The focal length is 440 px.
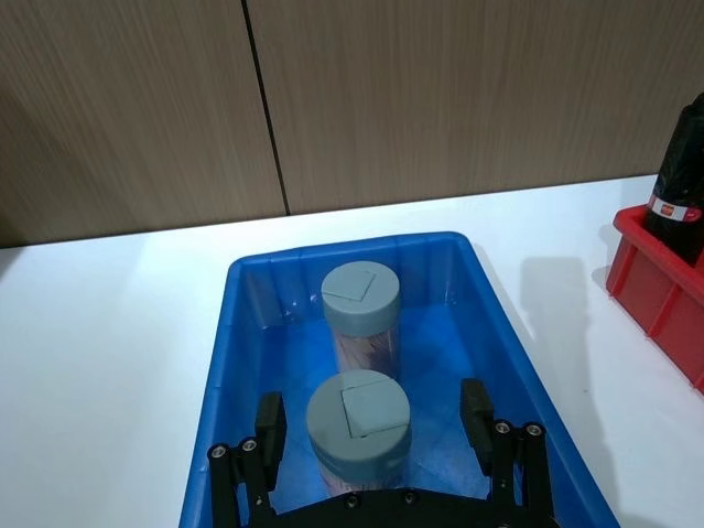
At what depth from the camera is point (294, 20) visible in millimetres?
380

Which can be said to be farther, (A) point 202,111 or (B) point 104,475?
(A) point 202,111

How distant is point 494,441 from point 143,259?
40.8cm

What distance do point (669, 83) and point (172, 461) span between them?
0.57 metres

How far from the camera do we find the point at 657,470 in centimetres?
25.5

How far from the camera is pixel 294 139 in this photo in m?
0.45

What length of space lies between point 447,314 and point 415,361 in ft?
0.17

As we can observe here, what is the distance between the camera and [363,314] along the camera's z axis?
0.819 feet

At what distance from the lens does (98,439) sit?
0.30 meters

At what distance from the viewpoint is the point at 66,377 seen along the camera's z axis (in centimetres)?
33.6

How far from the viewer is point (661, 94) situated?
45.0 cm

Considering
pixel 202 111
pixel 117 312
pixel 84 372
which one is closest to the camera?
pixel 84 372

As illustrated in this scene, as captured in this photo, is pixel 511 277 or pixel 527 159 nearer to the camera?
pixel 511 277

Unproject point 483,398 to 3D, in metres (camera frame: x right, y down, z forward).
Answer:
(0.050, 0.051, 0.165)

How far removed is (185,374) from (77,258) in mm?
226

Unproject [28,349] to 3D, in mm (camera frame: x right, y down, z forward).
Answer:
(-270, 72, 361)

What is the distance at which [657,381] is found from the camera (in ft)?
0.98

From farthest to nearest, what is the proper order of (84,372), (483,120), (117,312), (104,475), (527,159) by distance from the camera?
(527,159) > (483,120) > (117,312) > (84,372) > (104,475)

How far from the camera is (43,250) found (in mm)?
475

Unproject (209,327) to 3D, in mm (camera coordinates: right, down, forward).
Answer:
(-121, 55, 372)

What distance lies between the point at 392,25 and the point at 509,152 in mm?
189

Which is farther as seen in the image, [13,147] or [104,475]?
[13,147]

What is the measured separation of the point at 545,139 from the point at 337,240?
0.837ft
